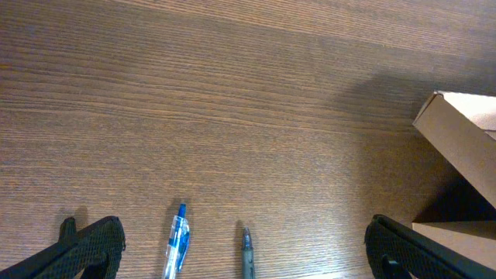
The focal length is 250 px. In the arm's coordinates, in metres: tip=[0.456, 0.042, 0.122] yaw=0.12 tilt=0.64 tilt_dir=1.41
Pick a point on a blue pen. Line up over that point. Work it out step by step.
Blue pen: pixel (178, 245)
Going straight down, the gripper lands at: (218, 200)
Error right in the picture ≈ -0.031 m
Error up in the picture ≈ -0.034 m
Picture right, in the arm's axes = (cos(yaw), sin(yaw)) = (cos(0.12), sin(0.12)) = (0.993, 0.120)
Picture up, in the arm's axes = (-sin(yaw), cos(yaw)) = (-0.120, 0.993)
Move = error right · picture right + error up · picture up = -0.031 · (0.993, 0.120) + (-0.034) · (-0.120, 0.993) = (-0.027, -0.037) m
New position = tip + move = (0.456, 0.042) + (-0.027, -0.037) = (0.429, 0.005) m
Length of the move = √((-0.027)² + (-0.037)²) = 0.046 m
Already lined up (within 0.02 m)? 0.046 ≥ 0.02, so no
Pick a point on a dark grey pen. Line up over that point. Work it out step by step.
Dark grey pen: pixel (246, 249)
Going straight down, the gripper lands at: (218, 200)
Error right in the picture ≈ 0.025 m
Error up in the picture ≈ -0.041 m
Picture right, in the arm's axes = (cos(yaw), sin(yaw)) = (cos(0.12), sin(0.12)) = (0.993, 0.120)
Picture up, in the arm's axes = (-sin(yaw), cos(yaw)) = (-0.120, 0.993)
Move = error right · picture right + error up · picture up = 0.025 · (0.993, 0.120) + (-0.041) · (-0.120, 0.993) = (0.030, -0.038) m
New position = tip + move = (0.456, 0.042) + (0.030, -0.038) = (0.486, 0.004) m
Length of the move = √(0.030² + (-0.038)²) = 0.048 m
Already lined up (within 0.02 m)? 0.048 ≥ 0.02, so no
